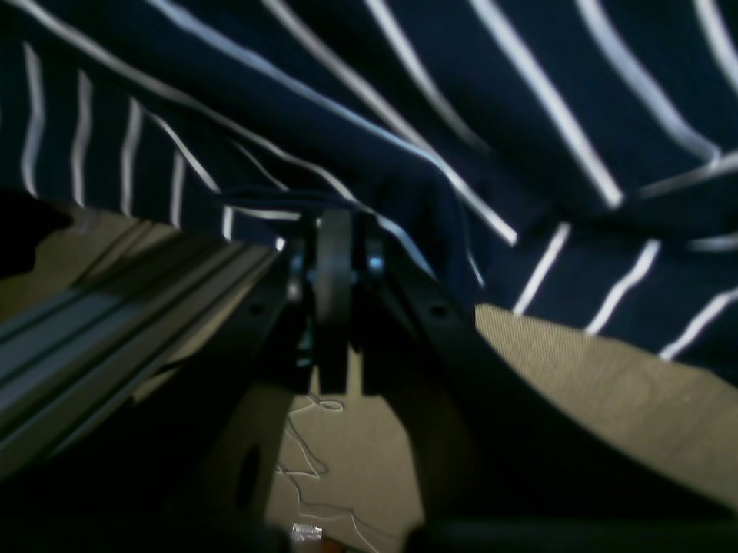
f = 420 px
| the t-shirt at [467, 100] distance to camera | 0.155 m. |
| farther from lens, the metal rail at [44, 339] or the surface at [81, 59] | The metal rail at [44, 339]. |
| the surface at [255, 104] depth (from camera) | 0.169 m. |
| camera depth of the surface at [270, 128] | 0.174 m. |
